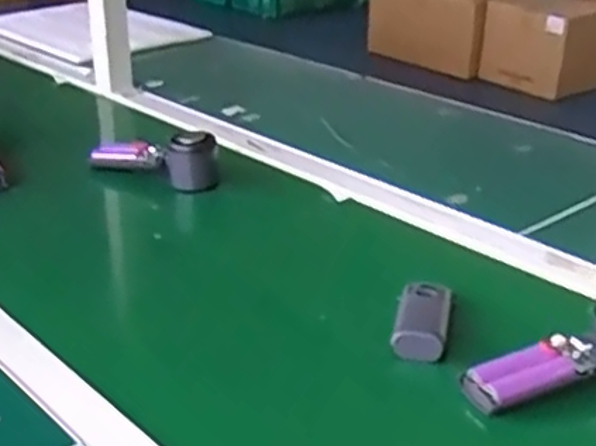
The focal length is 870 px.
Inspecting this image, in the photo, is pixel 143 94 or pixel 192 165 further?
pixel 143 94

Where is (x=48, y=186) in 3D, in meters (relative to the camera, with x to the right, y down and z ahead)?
(-0.292, -0.043, 1.005)

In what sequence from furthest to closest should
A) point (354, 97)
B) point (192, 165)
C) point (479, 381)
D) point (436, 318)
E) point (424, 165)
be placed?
point (354, 97)
point (424, 165)
point (192, 165)
point (436, 318)
point (479, 381)

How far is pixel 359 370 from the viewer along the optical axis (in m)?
1.083

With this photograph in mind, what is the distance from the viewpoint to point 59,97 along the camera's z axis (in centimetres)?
129.6

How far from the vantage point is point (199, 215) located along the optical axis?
3.276 feet

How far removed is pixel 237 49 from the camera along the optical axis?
1.335 meters

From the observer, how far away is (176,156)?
3.152 ft

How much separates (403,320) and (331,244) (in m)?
0.332

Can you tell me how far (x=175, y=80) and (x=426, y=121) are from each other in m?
0.386

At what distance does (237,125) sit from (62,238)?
290mm

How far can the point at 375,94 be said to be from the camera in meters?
1.262

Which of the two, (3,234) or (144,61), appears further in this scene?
(144,61)

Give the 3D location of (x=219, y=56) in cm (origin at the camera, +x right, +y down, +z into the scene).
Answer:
(-12.0, -25.0, 132.3)

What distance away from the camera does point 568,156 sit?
1.126m

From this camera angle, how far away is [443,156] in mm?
1110

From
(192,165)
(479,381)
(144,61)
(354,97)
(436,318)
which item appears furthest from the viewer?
(144,61)

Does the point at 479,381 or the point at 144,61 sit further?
the point at 144,61

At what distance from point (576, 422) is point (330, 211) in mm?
388

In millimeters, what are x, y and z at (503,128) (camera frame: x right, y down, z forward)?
(269, -124, 1189)

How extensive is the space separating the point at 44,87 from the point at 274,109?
366 mm

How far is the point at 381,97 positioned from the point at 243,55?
223 mm

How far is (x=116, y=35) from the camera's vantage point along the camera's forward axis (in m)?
1.250
